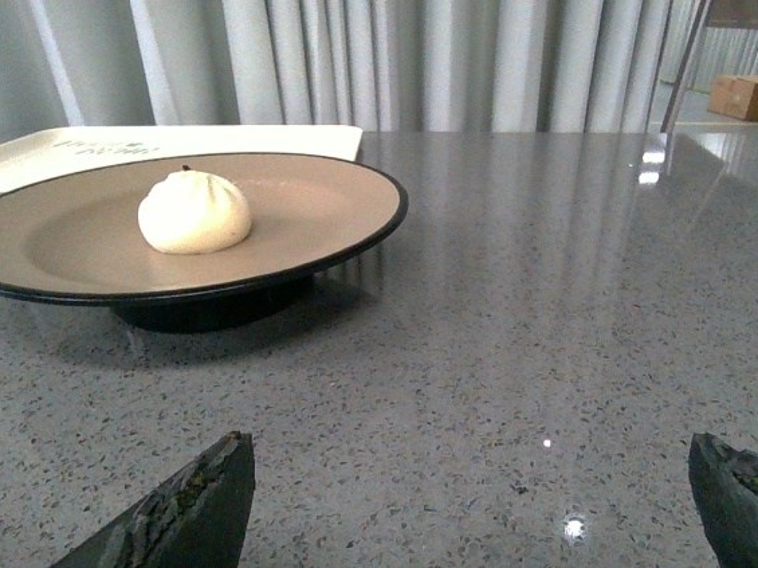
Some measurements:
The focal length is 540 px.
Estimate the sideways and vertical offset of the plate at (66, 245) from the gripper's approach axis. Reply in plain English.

In gripper coordinates, pointing the fingers straight at the plate at (66, 245) calls for a shift of 0.199 meters left and 0.035 meters down.

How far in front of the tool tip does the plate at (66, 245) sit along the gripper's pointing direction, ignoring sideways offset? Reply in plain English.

Ignoring sideways offset, the plate at (66, 245) is ahead of the fingertips along the approach axis by 0.195 meters.

